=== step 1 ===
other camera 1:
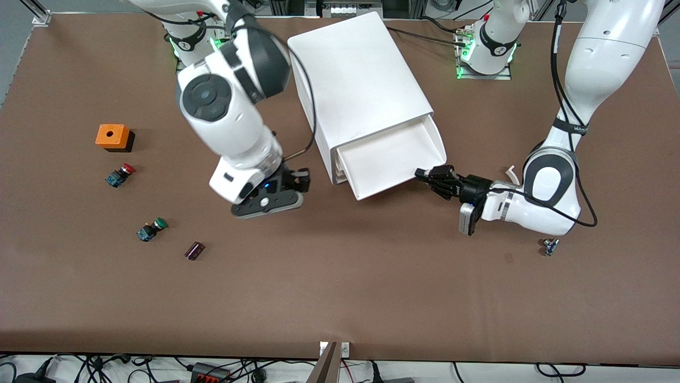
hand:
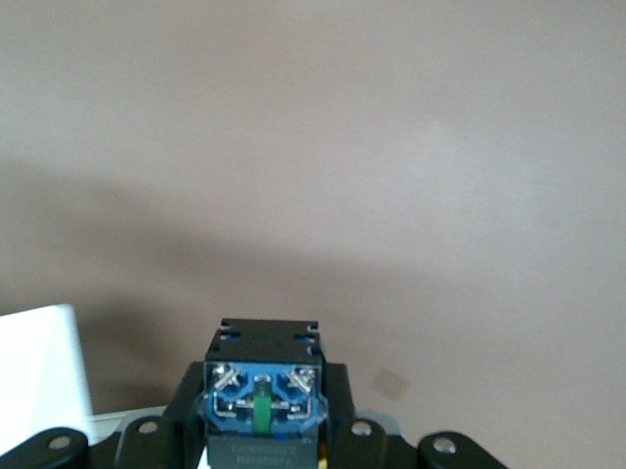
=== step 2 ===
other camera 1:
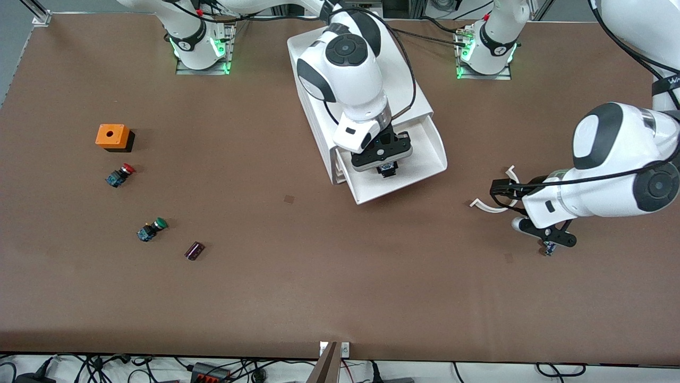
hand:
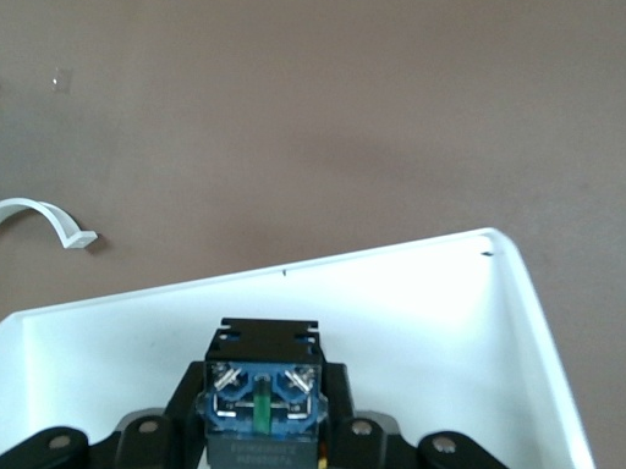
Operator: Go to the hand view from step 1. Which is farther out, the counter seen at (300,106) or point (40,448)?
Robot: The counter seen at (300,106)
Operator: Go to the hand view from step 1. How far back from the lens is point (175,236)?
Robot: 48.1 centimeters
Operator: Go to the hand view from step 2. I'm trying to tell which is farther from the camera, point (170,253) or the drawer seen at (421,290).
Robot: Point (170,253)
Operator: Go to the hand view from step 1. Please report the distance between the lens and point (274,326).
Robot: 16.1 centimeters
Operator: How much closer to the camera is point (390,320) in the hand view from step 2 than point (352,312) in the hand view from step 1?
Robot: 25.3 centimeters
